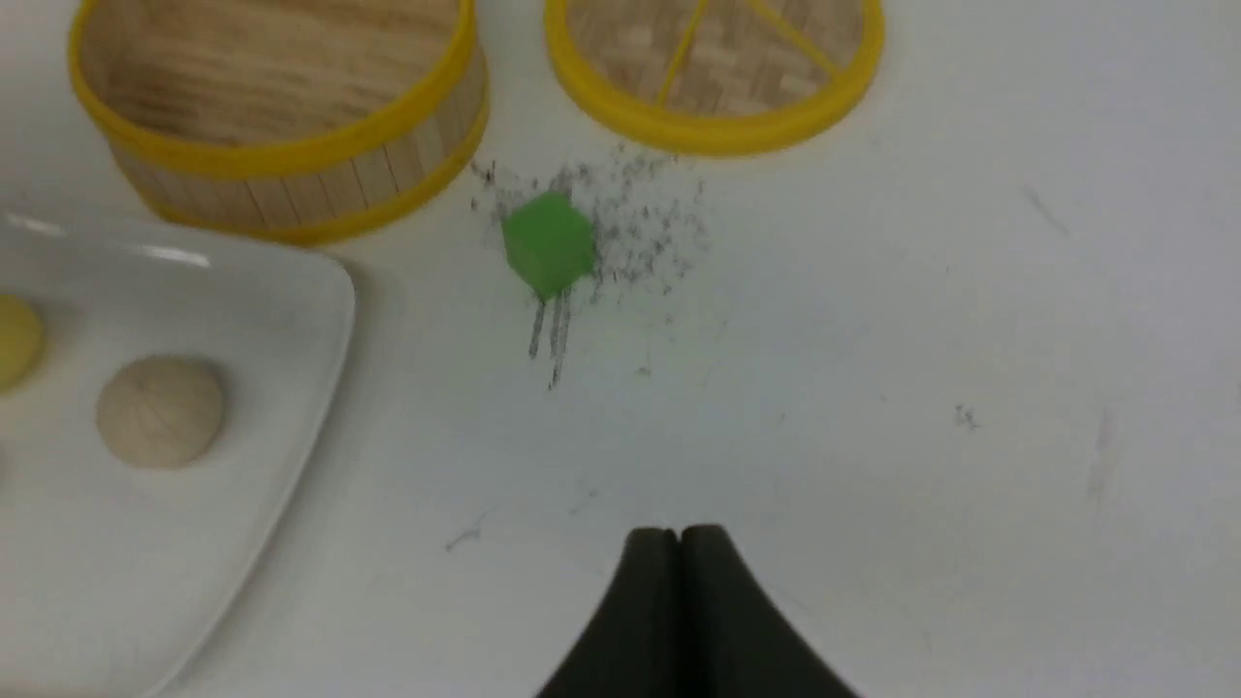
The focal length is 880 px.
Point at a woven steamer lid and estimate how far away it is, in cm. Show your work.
Position in the image: (713, 76)
Endpoints: (560, 77), (872, 77)
Size in pixels = 872 - 560 = 312 px
True size ~ 19.0 cm
Distance from the camera = focal length * true size / size in pixels = 880 * 19.0 / 312 = 53.6 cm
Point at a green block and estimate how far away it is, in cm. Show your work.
Position in the image: (549, 238)
Endpoints: (524, 206), (575, 280)
Size in pixels = sqrt((575 - 524)**2 + (280 - 206)**2) = 90 px
True size ~ 4.7 cm
Distance from the camera = focal length * true size / size in pixels = 880 * 4.7 / 90 = 46.0 cm
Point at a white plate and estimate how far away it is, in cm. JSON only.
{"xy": [131, 544], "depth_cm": 39.1}
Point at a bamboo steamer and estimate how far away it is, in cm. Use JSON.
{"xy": [286, 110], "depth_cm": 50.2}
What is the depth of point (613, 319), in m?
0.462
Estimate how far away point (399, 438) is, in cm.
42.4
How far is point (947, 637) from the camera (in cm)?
37.2
